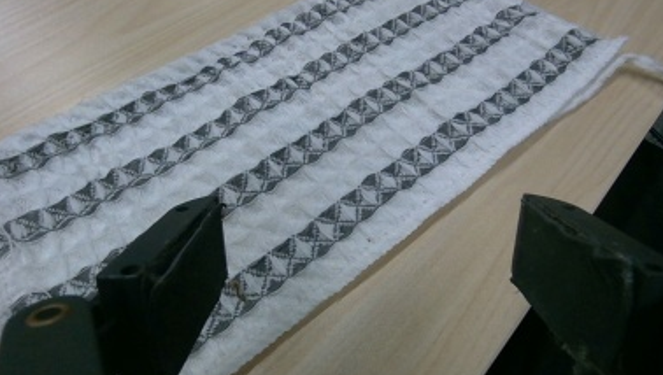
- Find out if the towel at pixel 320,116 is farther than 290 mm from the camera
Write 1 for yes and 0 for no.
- 0
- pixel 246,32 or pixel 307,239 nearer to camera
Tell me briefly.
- Pixel 307,239 sits closer.
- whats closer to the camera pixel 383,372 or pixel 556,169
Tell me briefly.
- Pixel 383,372 sits closer.
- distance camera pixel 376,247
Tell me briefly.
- 136 mm or so.
